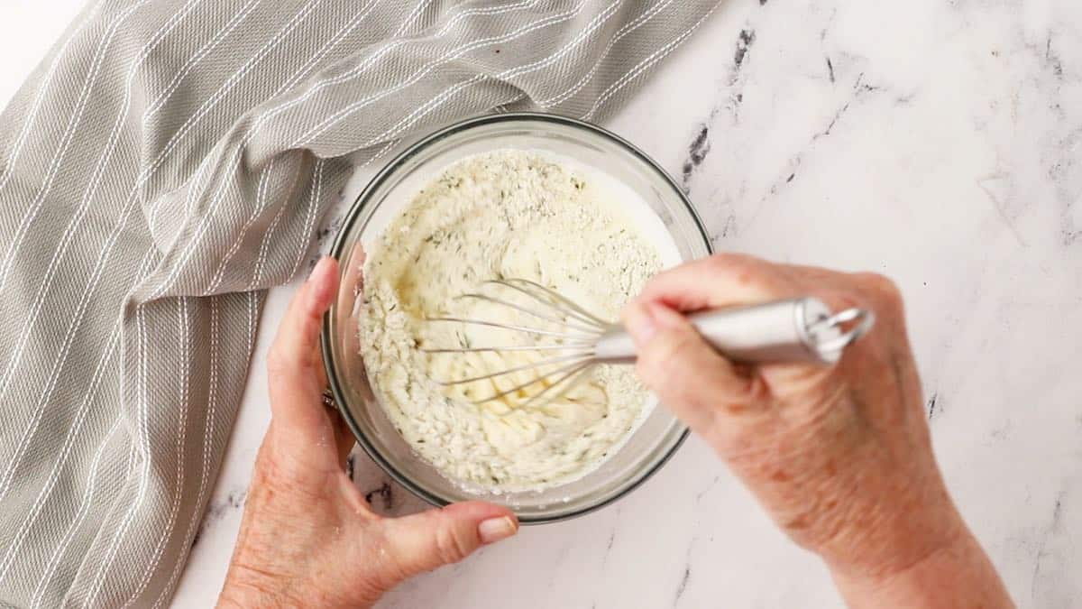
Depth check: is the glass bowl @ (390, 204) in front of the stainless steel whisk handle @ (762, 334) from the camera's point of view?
Nope
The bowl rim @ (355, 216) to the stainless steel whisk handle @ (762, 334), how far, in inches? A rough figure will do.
12
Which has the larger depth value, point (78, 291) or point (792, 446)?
point (78, 291)
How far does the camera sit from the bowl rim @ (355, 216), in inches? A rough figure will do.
31
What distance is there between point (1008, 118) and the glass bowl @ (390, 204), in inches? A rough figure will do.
16
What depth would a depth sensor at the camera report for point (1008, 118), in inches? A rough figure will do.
35
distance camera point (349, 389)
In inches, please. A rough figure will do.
31
